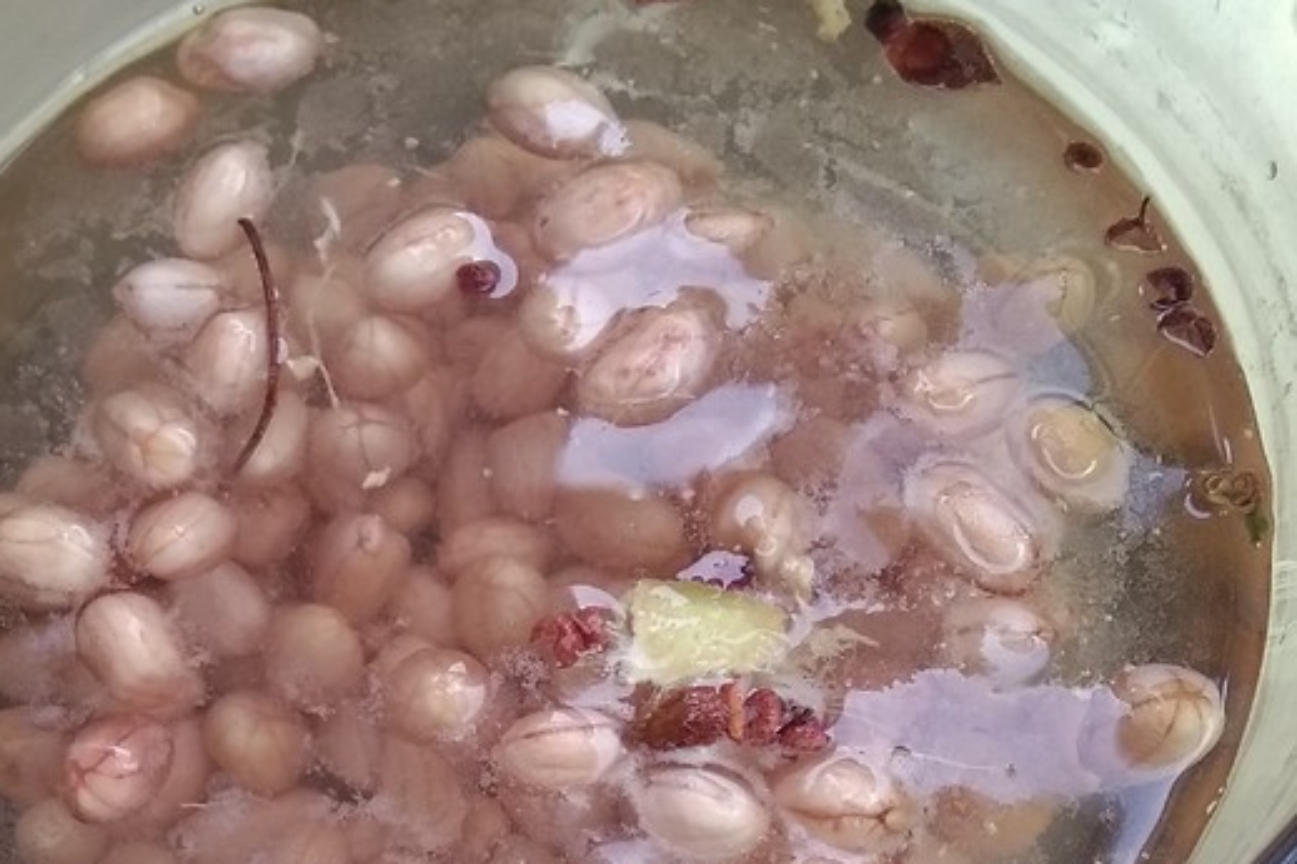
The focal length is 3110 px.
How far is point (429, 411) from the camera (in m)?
0.386
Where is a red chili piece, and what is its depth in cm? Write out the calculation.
Pixel: (727, 720)
Edges: (634, 712), (825, 727)
Size in pixels = √((825 - 634)² + (727 - 712)²) = 192 px
Actual size ≈ 2.2 cm
Depth = focal length × actual size / size in pixels = 3110 × 2.2 / 192 = 35.6 cm
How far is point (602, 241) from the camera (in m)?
0.395
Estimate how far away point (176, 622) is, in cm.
37.3
